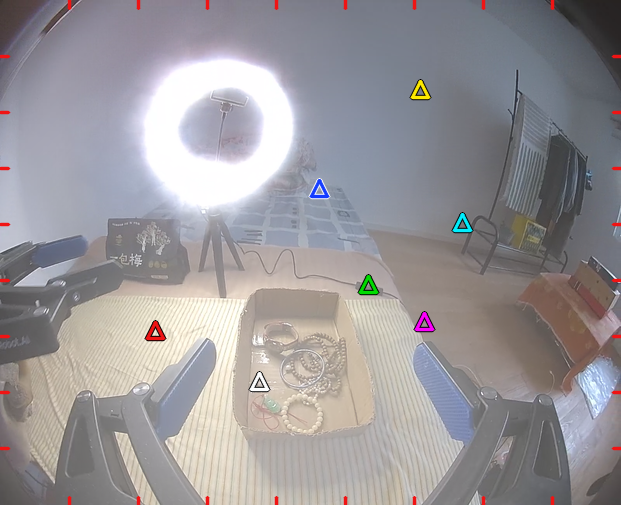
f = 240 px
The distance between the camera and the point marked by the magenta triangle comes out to 1.01 m.
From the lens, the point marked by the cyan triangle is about 1.83 m away.
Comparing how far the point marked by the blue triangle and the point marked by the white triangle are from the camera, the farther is the point marked by the blue triangle.
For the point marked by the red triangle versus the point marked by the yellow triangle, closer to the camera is the point marked by the red triangle.
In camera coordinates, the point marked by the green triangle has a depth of 0.61 m.
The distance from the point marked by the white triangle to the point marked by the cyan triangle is 2.16 m.
